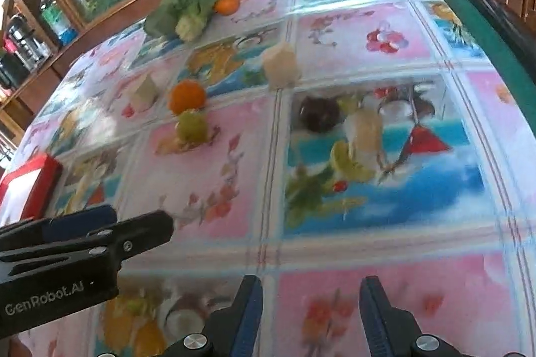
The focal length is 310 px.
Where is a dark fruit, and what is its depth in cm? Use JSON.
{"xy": [319, 114], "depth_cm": 20.1}
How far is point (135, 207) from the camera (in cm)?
22.4
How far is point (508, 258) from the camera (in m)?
0.135
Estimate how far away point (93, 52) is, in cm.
51.8
